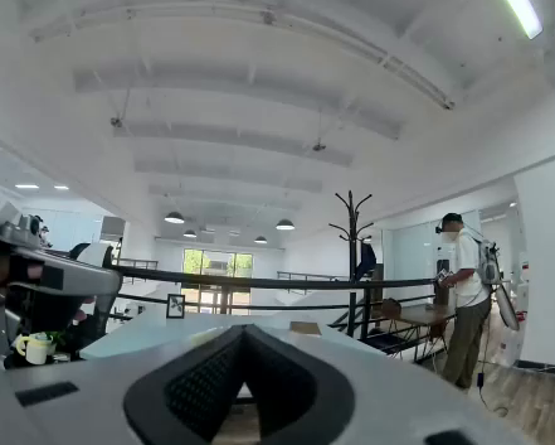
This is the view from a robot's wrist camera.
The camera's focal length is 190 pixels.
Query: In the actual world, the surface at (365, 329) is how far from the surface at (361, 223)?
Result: about 289cm
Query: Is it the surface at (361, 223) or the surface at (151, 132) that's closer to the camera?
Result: the surface at (151, 132)
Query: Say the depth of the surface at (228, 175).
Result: about 493cm
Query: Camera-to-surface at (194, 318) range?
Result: about 103cm
